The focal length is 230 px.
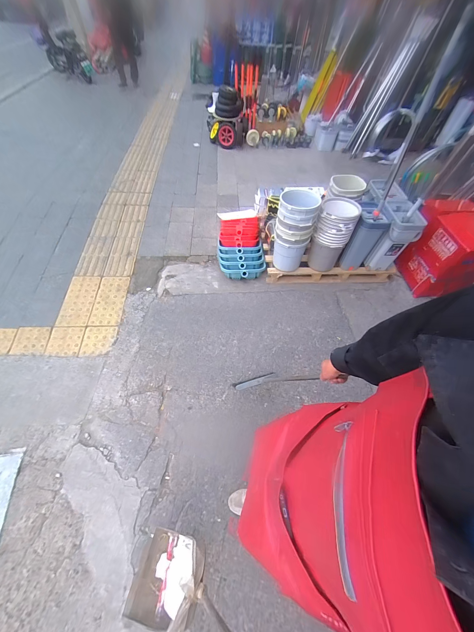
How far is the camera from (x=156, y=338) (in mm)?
1527

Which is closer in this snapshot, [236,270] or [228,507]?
[228,507]

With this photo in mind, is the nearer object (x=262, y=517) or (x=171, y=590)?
(x=262, y=517)

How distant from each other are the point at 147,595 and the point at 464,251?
84.84 inches

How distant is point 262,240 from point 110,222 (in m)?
1.347

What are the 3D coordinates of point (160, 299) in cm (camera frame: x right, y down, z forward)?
(-55.5, -12.2, 168.4)

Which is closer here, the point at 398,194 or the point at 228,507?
the point at 228,507

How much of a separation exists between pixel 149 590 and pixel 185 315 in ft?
4.093

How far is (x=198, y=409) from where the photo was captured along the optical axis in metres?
1.290

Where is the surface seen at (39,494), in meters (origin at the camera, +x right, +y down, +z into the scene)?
(-0.905, 0.818, 1.059)

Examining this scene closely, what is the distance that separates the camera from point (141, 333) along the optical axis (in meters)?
1.555

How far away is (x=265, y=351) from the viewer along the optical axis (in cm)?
149.7

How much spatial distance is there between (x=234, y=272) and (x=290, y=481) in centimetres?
142.8

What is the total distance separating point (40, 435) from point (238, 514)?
107.9 centimetres

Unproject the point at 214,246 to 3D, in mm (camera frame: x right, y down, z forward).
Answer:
(-198, -615, 2037)

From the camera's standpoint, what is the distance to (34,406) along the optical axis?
1283mm

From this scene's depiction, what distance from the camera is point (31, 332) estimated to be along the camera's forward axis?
1.536m

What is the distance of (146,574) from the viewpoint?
0.770 meters

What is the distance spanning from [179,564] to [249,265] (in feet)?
5.176

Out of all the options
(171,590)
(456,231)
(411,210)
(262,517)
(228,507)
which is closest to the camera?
(262,517)

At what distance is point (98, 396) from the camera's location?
1.331 meters

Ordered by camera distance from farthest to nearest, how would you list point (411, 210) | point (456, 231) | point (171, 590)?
point (456, 231)
point (411, 210)
point (171, 590)

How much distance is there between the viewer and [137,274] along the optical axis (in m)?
1.805
